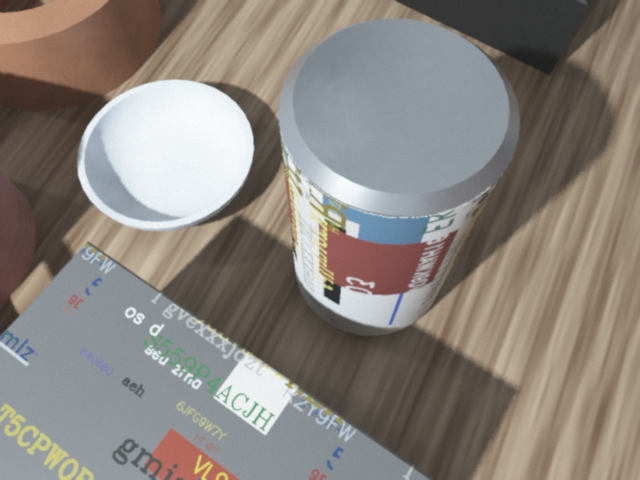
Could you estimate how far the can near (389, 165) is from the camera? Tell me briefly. Close to 14.7 centimetres.
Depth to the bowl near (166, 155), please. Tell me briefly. That's 28.7 centimetres.
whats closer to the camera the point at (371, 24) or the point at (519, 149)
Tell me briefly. The nearer one is the point at (371, 24).
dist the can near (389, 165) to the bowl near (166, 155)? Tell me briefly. 17.0 centimetres or so.
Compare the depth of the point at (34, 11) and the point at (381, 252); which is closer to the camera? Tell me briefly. The nearer one is the point at (381, 252).
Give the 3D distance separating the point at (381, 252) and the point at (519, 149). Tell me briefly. Straight line: 15.9 centimetres.
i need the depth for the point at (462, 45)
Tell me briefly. Roughly 16.3 centimetres from the viewpoint.
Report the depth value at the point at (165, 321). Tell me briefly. Depth: 18.3 centimetres.
